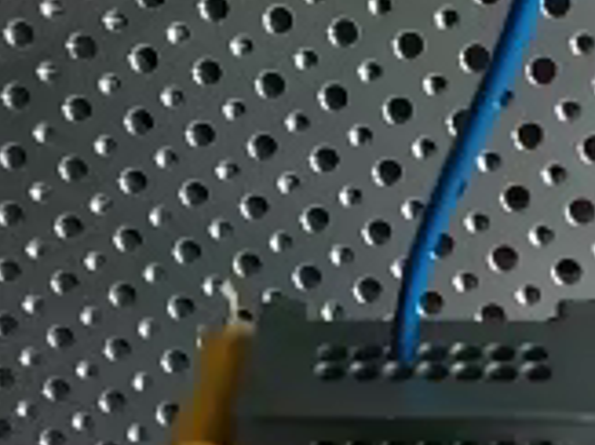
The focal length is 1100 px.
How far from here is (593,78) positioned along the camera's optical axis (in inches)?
12.27

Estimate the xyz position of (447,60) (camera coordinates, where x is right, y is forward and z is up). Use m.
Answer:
(0.044, 0.320, 0.048)

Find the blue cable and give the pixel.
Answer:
[498, 89]

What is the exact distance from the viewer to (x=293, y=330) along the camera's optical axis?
0.126m

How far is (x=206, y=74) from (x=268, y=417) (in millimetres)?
242

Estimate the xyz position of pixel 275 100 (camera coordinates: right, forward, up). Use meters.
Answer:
(-0.007, 0.338, 0.037)

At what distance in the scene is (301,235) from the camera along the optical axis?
0.350 meters

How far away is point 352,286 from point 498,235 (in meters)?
0.050

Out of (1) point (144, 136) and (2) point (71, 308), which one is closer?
(1) point (144, 136)

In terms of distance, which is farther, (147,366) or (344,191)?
(147,366)

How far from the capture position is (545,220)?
0.328 meters

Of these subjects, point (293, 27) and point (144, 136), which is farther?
point (144, 136)

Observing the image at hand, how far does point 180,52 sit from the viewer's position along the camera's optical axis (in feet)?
1.118

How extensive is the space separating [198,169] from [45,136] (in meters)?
0.052

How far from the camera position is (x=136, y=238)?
14.53 inches

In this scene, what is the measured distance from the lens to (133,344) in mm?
376

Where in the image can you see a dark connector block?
[436, 381]

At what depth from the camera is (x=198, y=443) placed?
0.388 feet

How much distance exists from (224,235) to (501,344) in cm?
24.3
